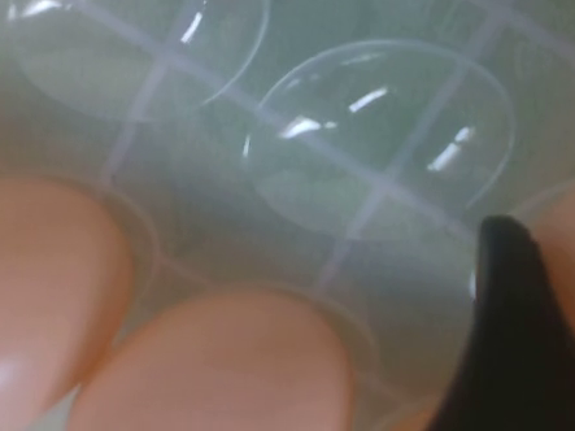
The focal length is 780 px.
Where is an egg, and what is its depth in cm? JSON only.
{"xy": [236, 360], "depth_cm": 13.7}
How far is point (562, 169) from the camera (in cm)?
14.4
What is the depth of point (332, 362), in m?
0.145
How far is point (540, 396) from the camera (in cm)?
6.9
